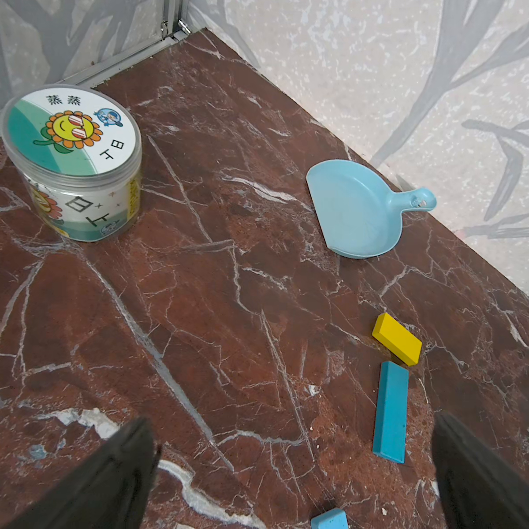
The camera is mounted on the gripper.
How much further along its pointing direction must the tool tip go to reach the level of the short yellow block @ (391, 333)? Answer in a sentence.
The approach depth from the fingertips to the short yellow block @ (391, 333) is about 22.0 cm.

How much further along its pointing direction must the tool tip go to reach the level of the pale-blue dustpan? Answer in a sentence.
The approach depth from the fingertips to the pale-blue dustpan is about 36.6 cm.

How much further along its pointing direction must the tool tip go to reach the level of the teal block @ (391, 417)? Answer in a sentence.
The approach depth from the fingertips to the teal block @ (391, 417) is about 14.7 cm.

